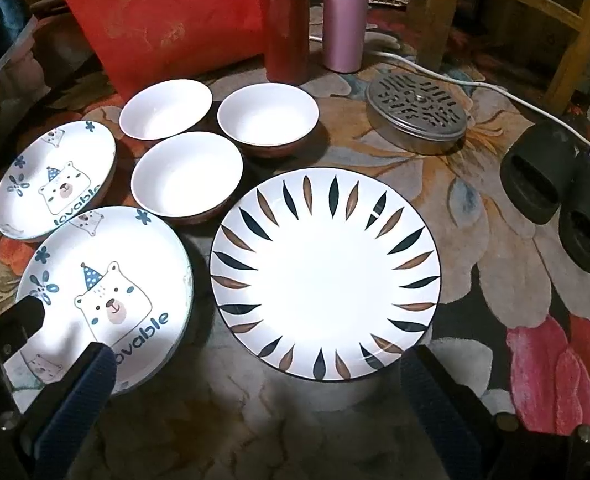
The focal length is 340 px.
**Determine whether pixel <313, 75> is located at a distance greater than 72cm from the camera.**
no

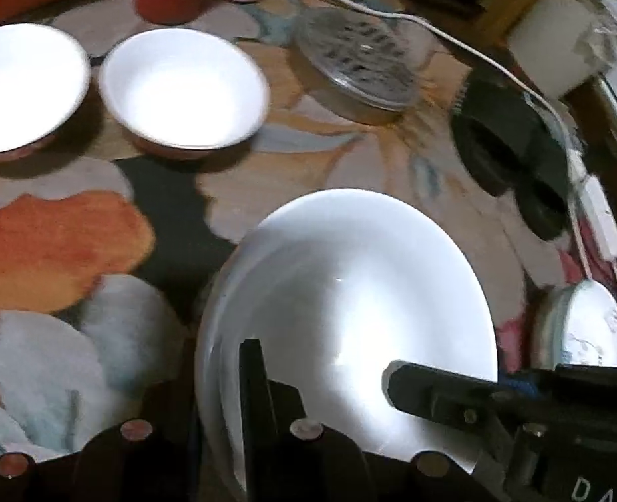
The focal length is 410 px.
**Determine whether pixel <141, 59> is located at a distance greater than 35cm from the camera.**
no

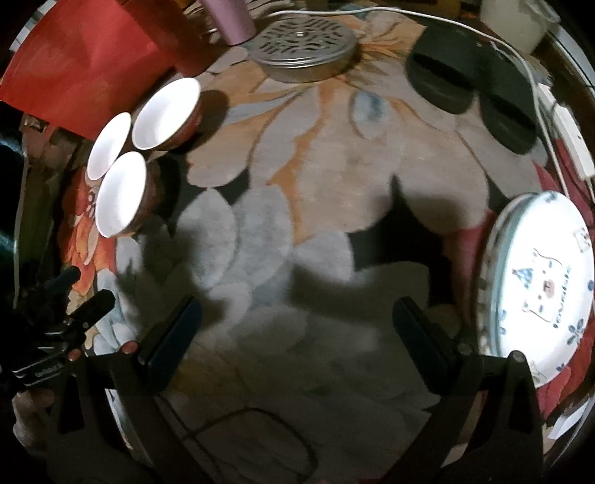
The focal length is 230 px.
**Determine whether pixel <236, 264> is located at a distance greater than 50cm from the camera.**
no

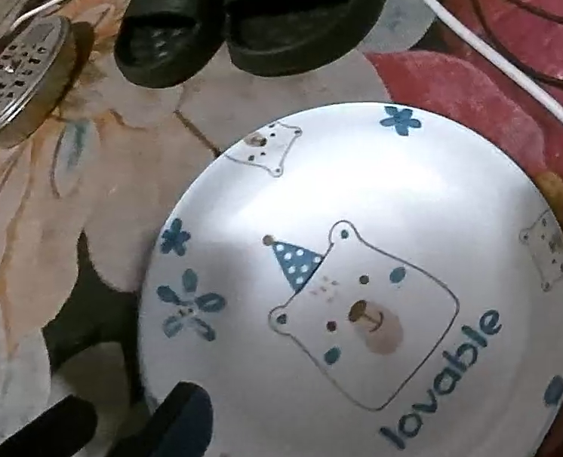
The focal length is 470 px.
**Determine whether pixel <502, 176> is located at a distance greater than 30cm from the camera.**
no

